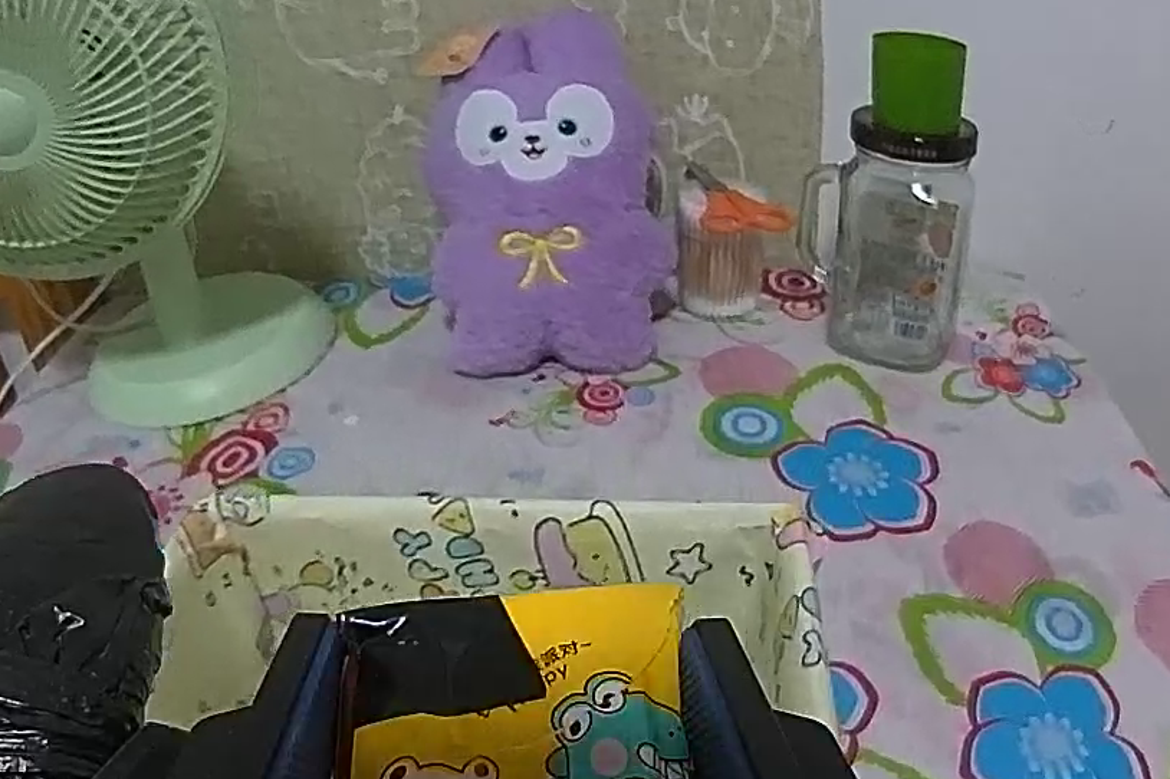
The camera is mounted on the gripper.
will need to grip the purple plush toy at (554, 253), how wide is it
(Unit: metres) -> 0.121 m, roughly.
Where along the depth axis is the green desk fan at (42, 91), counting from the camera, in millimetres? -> Depth: 350 mm.
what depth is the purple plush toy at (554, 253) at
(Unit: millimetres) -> Looks like 477 mm.
